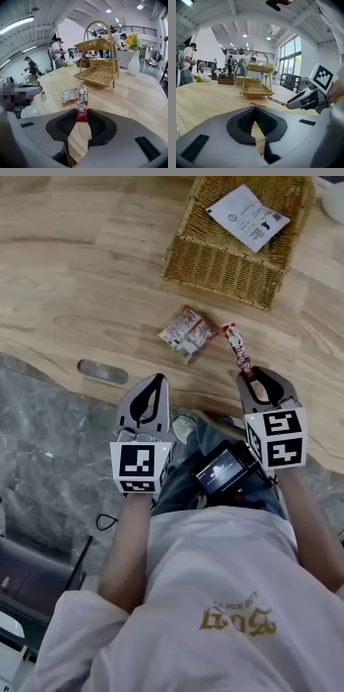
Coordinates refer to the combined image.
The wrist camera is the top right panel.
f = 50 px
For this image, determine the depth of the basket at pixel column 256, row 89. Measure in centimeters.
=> It's 47.6 cm away.
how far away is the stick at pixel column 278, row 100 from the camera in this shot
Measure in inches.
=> 8.4 in, roughly.
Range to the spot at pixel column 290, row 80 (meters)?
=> 2.428 m.
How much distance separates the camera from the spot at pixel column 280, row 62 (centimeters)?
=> Around 541.0 cm.
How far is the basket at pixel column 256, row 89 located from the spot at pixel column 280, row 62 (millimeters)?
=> Best guess: 6043 mm.
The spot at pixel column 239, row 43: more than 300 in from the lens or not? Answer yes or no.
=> No.
